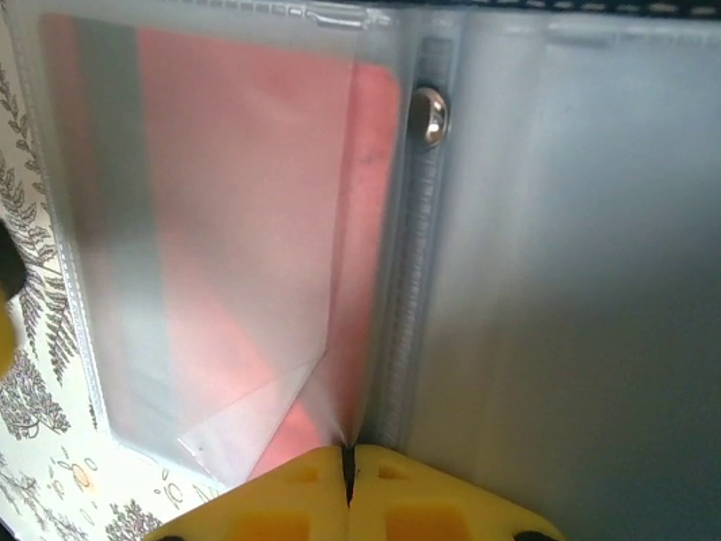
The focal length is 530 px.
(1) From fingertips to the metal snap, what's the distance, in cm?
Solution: 6.3
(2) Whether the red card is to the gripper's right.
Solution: no
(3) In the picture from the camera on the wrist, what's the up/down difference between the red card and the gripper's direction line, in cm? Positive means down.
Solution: -4.8
